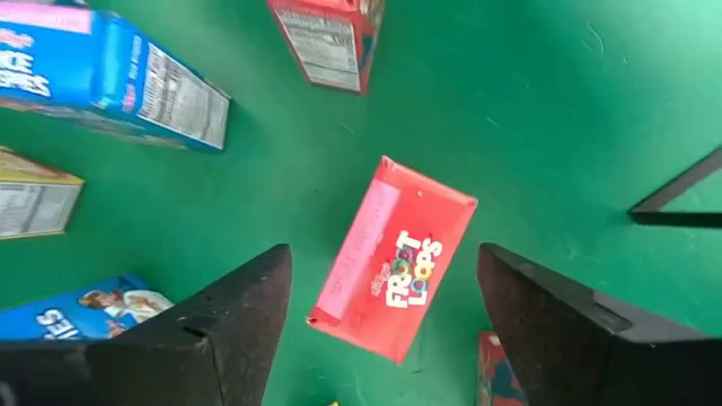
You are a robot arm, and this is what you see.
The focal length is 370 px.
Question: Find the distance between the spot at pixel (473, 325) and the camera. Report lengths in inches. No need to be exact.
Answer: approx. 10 inches

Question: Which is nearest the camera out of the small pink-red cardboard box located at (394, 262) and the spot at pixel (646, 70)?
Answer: the small pink-red cardboard box located at (394, 262)

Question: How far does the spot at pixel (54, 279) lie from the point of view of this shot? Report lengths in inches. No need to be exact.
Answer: approx. 11 inches

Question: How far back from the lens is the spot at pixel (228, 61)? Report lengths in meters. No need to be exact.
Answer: approx. 0.27 meters

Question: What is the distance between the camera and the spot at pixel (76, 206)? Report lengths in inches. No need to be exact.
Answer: approx. 11 inches

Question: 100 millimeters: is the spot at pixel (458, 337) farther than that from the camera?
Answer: yes

